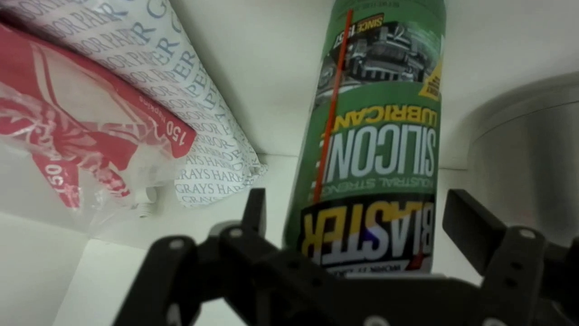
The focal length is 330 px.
How far away from the viewer does pixel [299, 125] sit?
(1) 1.4 inches
(2) 3.0 inches
(3) 6.5 inches
(4) 14.1 inches
Answer:
4
distance camera pixel [62, 63]
(1) 8.6 inches
(2) 5.6 inches
Answer:
1
Of the two, pixel [122, 281] and pixel [382, 127], which is closest to the camera?
(1) pixel [122, 281]
(2) pixel [382, 127]
Answer:
2
What's the camera depth reading for pixel [288, 261]?
(1) 5.9 inches
(2) 3.7 inches
Answer:
2
